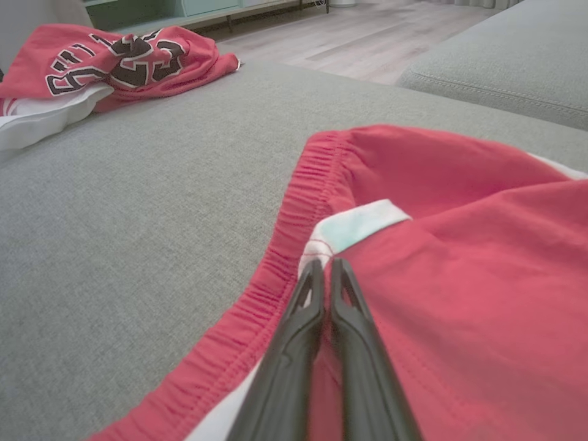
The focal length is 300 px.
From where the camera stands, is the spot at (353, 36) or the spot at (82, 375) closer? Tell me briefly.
The spot at (82, 375), it seems.
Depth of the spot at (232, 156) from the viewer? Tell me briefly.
Estimated at 221 millimeters.
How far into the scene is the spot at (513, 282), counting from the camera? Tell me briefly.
Maybe 103 millimeters.
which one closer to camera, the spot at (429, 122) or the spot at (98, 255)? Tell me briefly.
Closer: the spot at (98, 255)
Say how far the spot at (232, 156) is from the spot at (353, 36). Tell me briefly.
approx 2273 millimeters
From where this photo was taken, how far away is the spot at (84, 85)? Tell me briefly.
Somewhere near 314 millimeters.
